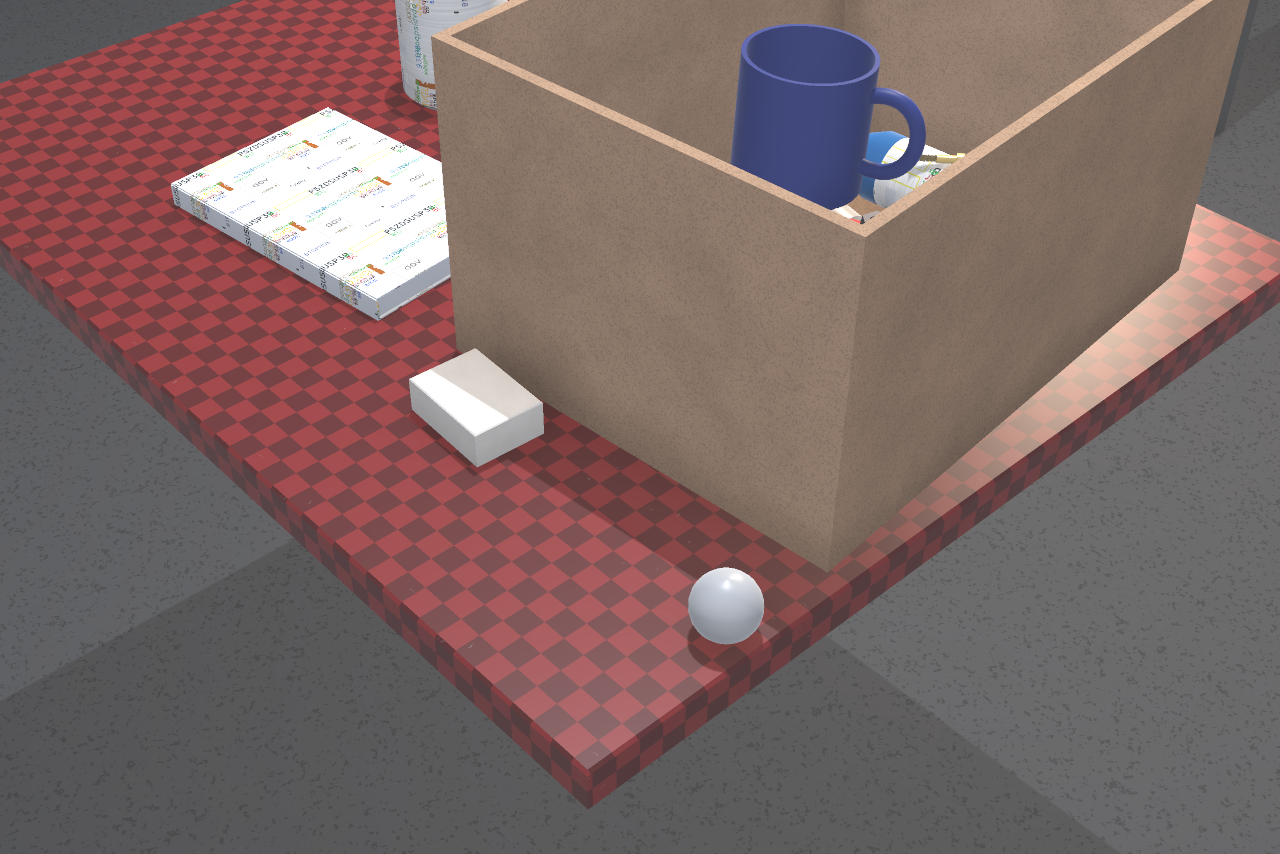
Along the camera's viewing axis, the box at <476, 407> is ninety-seven centimetres out.
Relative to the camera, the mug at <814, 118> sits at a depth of ninety-seven centimetres.
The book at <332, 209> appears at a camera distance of one hundred fifteen centimetres.
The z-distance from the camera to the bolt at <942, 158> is one hundred twelve centimetres.
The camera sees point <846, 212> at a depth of one hundred one centimetres.
